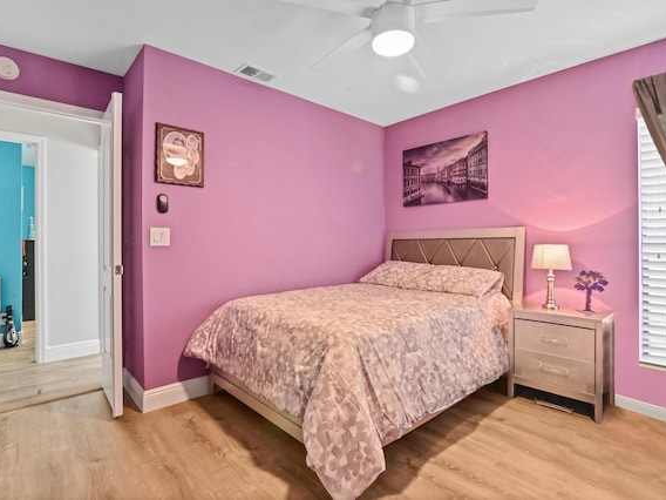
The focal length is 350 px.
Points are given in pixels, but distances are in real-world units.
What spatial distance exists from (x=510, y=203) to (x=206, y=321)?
272 cm

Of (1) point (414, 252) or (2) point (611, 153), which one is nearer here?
(2) point (611, 153)

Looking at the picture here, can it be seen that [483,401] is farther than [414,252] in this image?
No

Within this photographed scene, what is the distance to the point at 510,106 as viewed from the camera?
10.2 feet

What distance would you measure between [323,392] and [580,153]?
8.68 feet

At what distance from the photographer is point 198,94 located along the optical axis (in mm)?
2692

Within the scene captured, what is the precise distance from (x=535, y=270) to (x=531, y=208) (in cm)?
53

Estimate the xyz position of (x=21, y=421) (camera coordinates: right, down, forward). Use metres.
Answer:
(-2.00, 1.11, 2.27)

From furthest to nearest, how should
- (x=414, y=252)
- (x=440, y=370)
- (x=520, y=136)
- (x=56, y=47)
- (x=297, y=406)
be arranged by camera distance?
(x=414, y=252) > (x=520, y=136) > (x=56, y=47) > (x=440, y=370) > (x=297, y=406)

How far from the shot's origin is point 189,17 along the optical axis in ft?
7.06

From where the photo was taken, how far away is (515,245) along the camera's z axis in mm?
3037

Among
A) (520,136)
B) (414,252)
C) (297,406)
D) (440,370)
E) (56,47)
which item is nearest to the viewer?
(297,406)

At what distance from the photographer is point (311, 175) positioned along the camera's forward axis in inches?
137

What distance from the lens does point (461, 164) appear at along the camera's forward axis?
3.47m

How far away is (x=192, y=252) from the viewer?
265 centimetres

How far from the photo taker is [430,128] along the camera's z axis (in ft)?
12.2

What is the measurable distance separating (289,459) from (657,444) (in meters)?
2.10

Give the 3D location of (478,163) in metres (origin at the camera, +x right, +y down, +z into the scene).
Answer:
(1.37, -0.81, 3.33)

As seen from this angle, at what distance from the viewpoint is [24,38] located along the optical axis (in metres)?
2.33

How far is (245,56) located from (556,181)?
261 centimetres

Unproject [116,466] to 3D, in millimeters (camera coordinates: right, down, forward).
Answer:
(-1119, 1118, 1823)

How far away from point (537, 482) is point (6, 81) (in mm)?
3995

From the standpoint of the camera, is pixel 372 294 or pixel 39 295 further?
pixel 39 295
